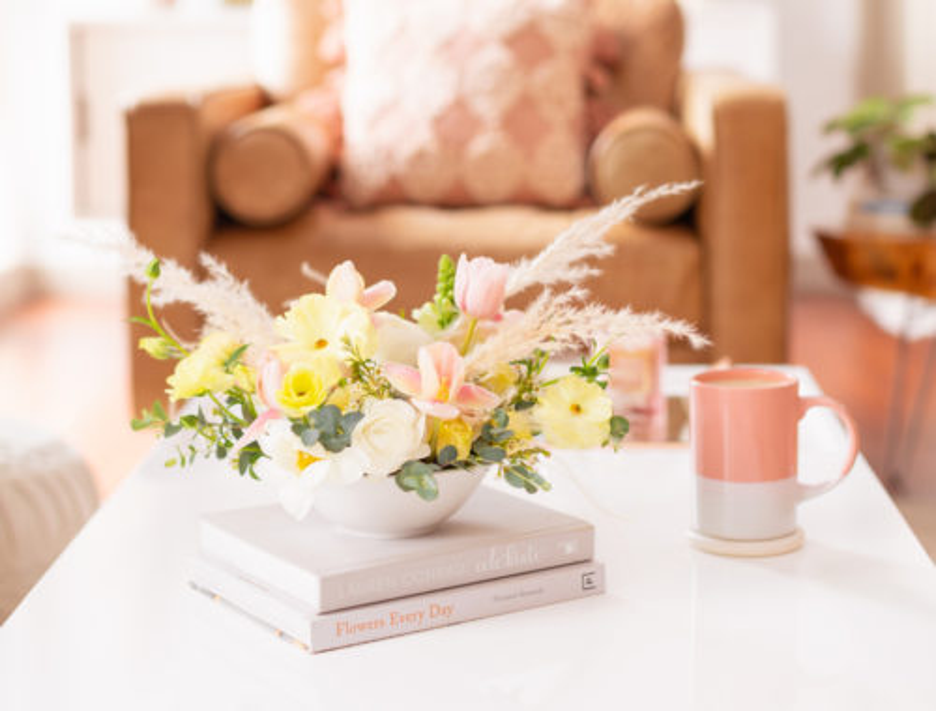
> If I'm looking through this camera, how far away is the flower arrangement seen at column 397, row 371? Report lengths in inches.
52.5 in
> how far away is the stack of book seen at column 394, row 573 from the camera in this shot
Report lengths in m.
1.351 m
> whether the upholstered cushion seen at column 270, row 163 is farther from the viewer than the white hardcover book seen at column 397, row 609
yep
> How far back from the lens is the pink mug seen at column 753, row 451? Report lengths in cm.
149.0 cm
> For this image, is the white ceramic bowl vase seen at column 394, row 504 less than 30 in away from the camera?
nope
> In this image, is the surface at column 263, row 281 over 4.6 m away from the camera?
nope
